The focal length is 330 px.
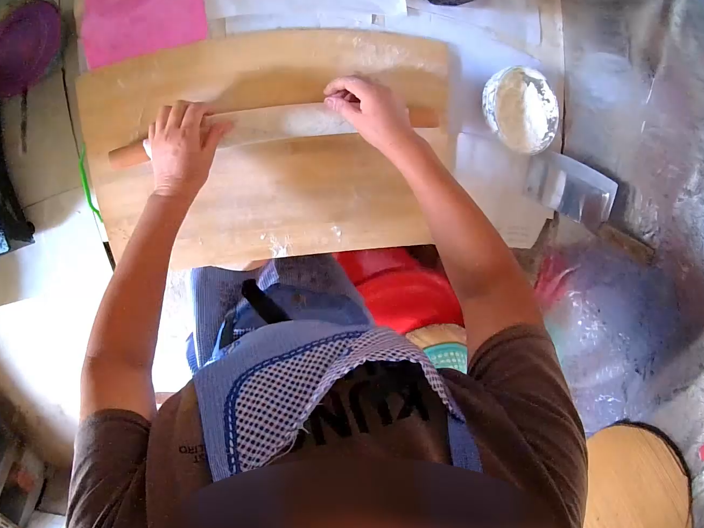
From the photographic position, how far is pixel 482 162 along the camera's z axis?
0.556 meters

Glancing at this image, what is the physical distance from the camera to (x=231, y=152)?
1.417ft

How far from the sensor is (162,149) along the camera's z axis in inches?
12.82

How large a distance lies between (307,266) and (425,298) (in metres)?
0.460

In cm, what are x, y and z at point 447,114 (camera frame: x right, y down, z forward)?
(16.5, -24.7, 49.5)

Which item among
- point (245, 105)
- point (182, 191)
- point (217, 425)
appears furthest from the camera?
point (245, 105)

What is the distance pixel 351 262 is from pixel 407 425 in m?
0.990

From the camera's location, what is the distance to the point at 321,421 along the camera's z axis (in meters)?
0.234

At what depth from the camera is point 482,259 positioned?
1.127 ft

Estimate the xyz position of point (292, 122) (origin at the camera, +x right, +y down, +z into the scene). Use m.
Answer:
(-0.070, -0.185, 0.397)

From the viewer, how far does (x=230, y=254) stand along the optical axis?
0.505 m

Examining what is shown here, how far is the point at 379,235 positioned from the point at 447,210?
0.643 ft

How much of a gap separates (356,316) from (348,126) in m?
0.322

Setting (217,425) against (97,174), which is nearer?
(217,425)

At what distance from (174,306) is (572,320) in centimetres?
149.2

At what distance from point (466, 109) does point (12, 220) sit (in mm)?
808

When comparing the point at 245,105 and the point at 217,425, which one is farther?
the point at 245,105

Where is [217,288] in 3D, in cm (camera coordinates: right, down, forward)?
(-28.6, 5.1, 67.0)

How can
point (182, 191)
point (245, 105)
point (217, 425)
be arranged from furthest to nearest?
point (245, 105) → point (182, 191) → point (217, 425)

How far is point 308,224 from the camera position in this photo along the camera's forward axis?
0.518m

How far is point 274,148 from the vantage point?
446 mm

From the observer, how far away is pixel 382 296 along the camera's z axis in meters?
0.956
